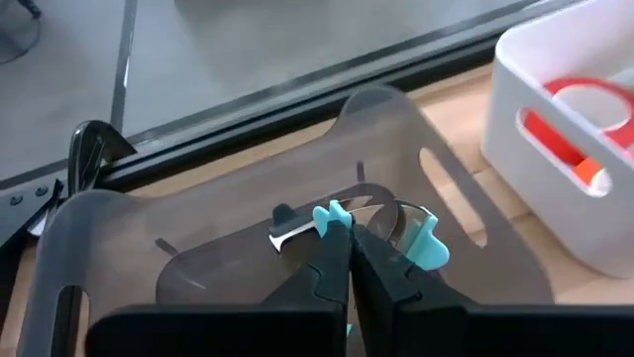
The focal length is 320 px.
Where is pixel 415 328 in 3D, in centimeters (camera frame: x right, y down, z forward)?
(1.5, 2.3, 5.1)

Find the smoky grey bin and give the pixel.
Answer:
(416,129)

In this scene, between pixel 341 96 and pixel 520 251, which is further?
pixel 341 96

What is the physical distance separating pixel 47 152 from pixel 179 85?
69.2cm

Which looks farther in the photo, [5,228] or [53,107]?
[53,107]

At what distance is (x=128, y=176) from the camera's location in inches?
9.77

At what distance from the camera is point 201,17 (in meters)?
2.038

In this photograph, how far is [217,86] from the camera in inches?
63.32

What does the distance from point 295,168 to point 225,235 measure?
2.81 inches

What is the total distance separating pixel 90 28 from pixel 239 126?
8.562ft

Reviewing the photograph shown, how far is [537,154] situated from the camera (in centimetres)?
18.2

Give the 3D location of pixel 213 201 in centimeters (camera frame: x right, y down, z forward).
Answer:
(-7.9, 1.5, 23.7)

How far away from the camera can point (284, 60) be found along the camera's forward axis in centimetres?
168.0

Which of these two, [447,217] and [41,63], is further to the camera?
[41,63]

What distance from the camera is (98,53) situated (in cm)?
198.0

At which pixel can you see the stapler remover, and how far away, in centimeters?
[427,248], 13.9 centimeters

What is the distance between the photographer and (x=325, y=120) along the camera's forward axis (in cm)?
27.2

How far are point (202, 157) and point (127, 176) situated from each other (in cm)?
5.9

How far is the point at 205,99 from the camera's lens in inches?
61.37
